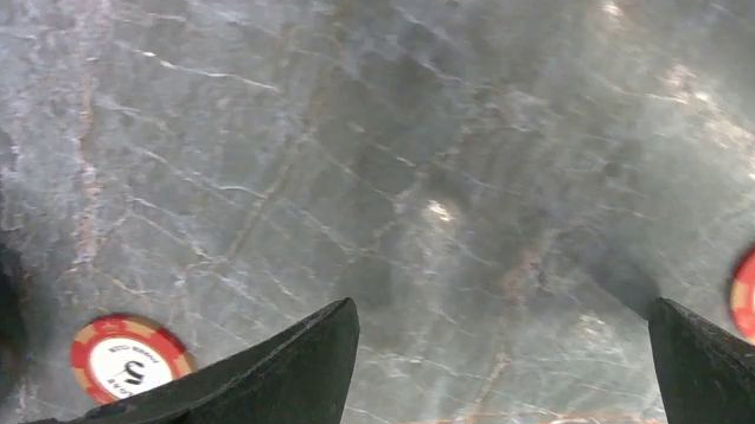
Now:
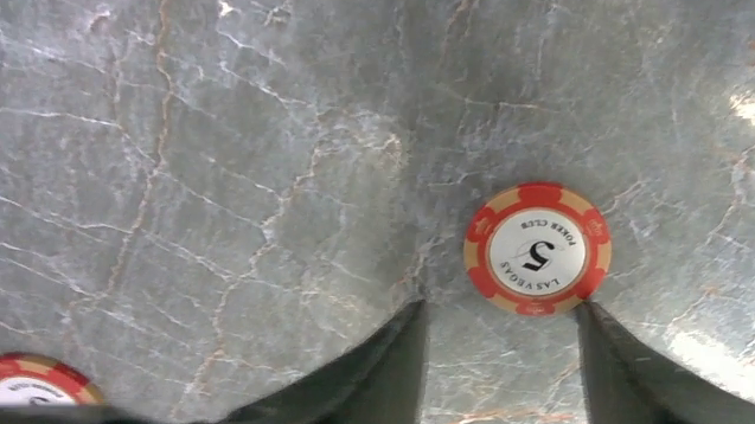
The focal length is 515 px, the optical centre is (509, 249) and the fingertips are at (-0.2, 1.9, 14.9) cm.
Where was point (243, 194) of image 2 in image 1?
[383, 166]
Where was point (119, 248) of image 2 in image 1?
[249, 212]
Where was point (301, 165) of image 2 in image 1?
[446, 141]
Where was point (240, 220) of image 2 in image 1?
[373, 192]
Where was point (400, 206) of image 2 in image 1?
[535, 190]
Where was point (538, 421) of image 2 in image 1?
out of view
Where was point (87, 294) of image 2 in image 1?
[207, 257]
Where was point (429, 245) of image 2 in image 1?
[555, 232]
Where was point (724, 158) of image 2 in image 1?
out of view
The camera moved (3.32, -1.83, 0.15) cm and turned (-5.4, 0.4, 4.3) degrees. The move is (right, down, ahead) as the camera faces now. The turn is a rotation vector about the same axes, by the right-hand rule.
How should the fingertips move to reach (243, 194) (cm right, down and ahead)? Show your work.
Same point in image 1: (383, 166)
Lens distortion: small
Without the rotation = (383, 166) rotated by (5.4, -0.4, -4.3) degrees = (369, 125)
Disparity in x = 369 - 243 = 126 px
Pixels from centre = 369 - 509 = -140 px
Depth = (focal length * move right - pixels from centre * move ahead) / disparity = (515 * 3.32 - (-140) * 0.15) / 126 = (1709.8 - (-21)) / 126 = 1730.8 / 126 = 13.7 cm
Right of the camera = (x - centre x) * depth / focal length = (243 - 509) * 13.7 / 515 = -7.1 cm
Down from the camera = (y - centre y) * depth / focal length = (194 - 249) * 13.7 / 515 = -1.5 cm
From the fingertips = (right, down, depth) - fingertips = (-7.1, -1.5, 13.7) - (-0.2, 1.9, 14.9) = (-6.9, -3.4, -1.2) cm
Between the fingers? no
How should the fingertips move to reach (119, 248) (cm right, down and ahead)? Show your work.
Same point in image 1: (249, 212)
Lens distortion: small
Without the rotation = (249, 212) rotated by (5.4, -0.4, -4.3) degrees = (238, 183)
Disparity in x = 238 - 119 = 119 px
Pixels from centre = 238 - 509 = -271 px
Depth = (focal length * move right - pixels from centre * move ahead) / disparity = (515 * 3.32 - (-271) * 0.15) / 119 = (1709.8 - (-40.65)) / 119 = 1750.45 / 119 = 14.7 cm
Right of the camera ~ -11.3 cm
Down from the camera ~ 0.0 cm
From the fingertips = (right, down, depth) - fingertips = (-11.3, 0.0, 14.7) - (-0.2, 1.9, 14.9) = (-11.1, -1.9, -0.2) cm
Between the fingers? no
